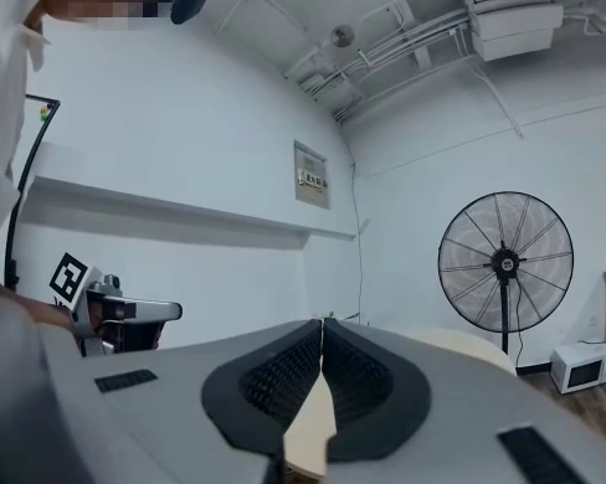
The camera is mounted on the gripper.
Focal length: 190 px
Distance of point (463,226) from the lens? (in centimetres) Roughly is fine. 86
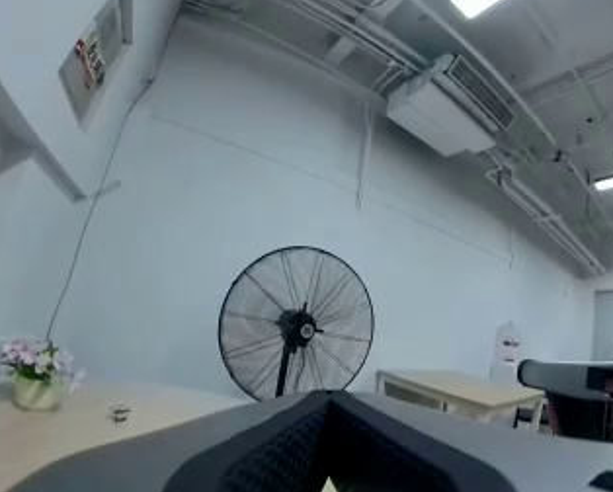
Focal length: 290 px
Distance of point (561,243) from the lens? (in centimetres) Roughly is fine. 387
